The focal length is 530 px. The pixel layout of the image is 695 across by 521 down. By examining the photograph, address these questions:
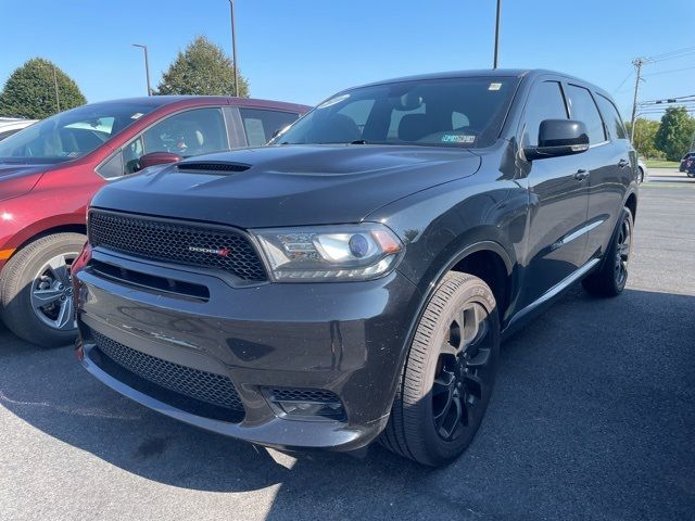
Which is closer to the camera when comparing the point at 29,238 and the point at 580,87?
the point at 29,238

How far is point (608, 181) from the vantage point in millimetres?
3977

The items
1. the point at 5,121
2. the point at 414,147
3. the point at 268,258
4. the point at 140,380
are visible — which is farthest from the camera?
the point at 5,121

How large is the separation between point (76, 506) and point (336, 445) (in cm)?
113

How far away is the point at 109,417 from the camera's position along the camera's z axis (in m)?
2.73

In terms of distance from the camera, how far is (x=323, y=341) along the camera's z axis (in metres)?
1.73

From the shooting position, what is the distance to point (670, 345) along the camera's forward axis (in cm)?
371

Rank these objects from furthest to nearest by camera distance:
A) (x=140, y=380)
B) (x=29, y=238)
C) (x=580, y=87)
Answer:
(x=580, y=87)
(x=29, y=238)
(x=140, y=380)

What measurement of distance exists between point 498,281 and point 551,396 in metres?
0.82

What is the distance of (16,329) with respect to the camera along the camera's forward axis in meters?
3.40

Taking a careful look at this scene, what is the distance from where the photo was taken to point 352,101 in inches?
143

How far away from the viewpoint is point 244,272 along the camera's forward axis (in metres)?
1.84

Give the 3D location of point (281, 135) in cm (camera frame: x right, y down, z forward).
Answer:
(-45, -87, 366)

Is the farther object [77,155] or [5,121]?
[5,121]

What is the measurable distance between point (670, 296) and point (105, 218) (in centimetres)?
483

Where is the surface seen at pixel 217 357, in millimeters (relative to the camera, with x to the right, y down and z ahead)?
(-453, 339, 1847)

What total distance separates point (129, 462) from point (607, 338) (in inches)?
128

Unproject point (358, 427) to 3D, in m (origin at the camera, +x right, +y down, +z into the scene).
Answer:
(0.04, 0.58, 1.83)

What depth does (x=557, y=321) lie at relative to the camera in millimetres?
4219

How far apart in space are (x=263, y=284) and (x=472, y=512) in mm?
1201

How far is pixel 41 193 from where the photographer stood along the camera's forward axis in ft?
11.0

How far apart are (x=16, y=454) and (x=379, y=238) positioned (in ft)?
6.56
